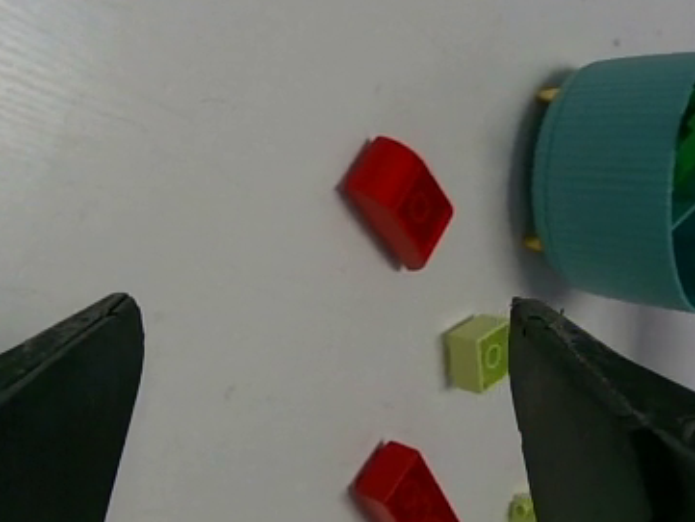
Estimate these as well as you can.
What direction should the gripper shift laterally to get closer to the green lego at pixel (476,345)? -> Right
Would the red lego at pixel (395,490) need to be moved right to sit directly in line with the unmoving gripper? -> Nope
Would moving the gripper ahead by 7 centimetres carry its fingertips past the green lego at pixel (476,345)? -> Nope
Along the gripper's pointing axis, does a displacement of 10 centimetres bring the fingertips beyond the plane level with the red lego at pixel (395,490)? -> Yep
